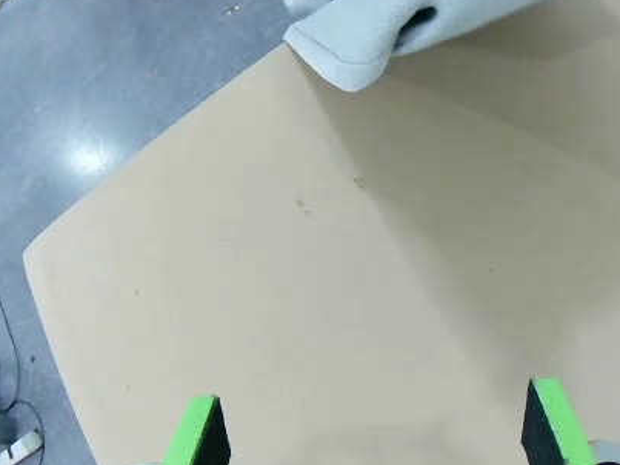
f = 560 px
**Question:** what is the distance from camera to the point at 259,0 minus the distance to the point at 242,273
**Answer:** Along the viewing axis, the point at 259,0 lies beyond the point at 242,273 by 1239 millimeters.

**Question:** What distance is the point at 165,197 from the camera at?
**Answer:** From where the picture was taken, the point at 165,197 is about 560 millimeters away.

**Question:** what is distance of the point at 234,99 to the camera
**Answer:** The z-distance from the camera to the point at 234,99 is 565 millimeters.

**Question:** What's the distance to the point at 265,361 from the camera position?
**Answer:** From where the picture was taken, the point at 265,361 is about 478 millimeters away.

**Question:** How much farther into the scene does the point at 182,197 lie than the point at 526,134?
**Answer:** The extra depth of the point at 182,197 over the point at 526,134 is 96 millimeters.

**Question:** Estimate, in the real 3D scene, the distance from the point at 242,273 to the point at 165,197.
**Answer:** The distance from the point at 242,273 to the point at 165,197 is 124 millimeters.

